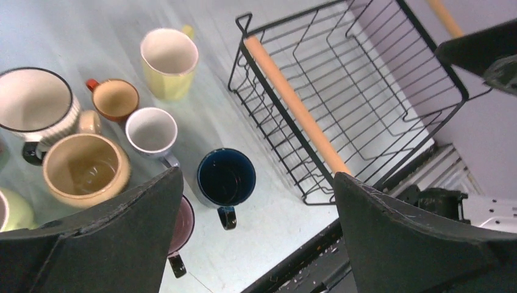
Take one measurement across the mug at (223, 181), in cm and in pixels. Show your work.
Physical size: about 9.1 cm
Edge pixels: (212, 206), (238, 151)
Size in the image = sqrt((238 - 212)^2 + (206 - 151)^2) = 61 px
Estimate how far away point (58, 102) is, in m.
0.344
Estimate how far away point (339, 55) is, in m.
0.668
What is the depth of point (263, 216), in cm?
48.0
